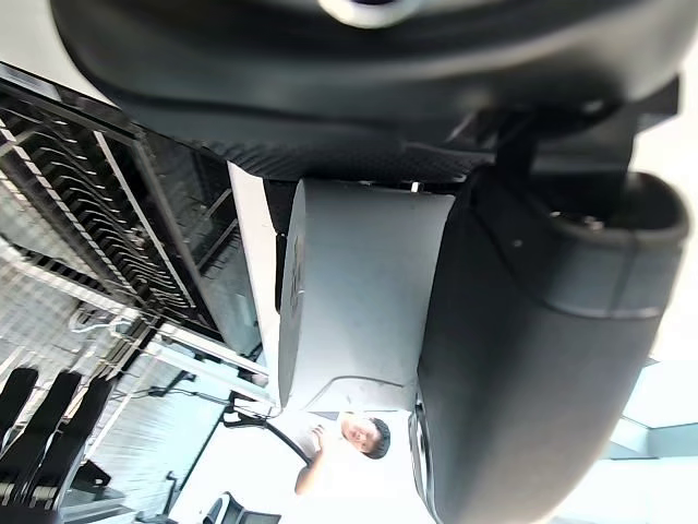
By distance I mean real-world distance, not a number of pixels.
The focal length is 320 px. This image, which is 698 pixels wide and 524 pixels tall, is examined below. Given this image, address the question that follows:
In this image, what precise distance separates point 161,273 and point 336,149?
577mm

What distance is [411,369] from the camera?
0.076 meters

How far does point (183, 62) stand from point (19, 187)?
0.517 metres

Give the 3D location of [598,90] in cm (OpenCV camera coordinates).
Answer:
(3.0, -2.5, 4.1)

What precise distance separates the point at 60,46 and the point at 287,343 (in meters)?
0.242

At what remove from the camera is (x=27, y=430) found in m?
0.195

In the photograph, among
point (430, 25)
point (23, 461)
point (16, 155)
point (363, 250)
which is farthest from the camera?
point (16, 155)

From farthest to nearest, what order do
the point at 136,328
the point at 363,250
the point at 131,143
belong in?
the point at 136,328, the point at 131,143, the point at 363,250

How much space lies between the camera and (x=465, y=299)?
5.6 centimetres

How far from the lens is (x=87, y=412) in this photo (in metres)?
0.229

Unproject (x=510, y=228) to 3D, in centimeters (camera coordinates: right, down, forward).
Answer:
(2.0, -0.7, 4.5)

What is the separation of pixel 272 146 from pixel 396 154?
27mm

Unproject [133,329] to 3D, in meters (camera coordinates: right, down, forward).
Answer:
(-0.461, 0.098, 0.643)

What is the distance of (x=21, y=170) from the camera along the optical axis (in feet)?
1.119

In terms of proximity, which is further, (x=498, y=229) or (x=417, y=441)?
(x=417, y=441)

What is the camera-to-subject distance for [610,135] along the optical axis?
0.043m

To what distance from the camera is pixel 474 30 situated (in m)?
0.036

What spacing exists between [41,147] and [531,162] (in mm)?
428

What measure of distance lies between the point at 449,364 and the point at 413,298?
1.8 centimetres

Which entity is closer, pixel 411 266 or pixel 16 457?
pixel 411 266

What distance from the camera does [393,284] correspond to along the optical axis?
74 mm

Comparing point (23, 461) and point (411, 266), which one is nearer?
point (411, 266)

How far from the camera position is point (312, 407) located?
78mm
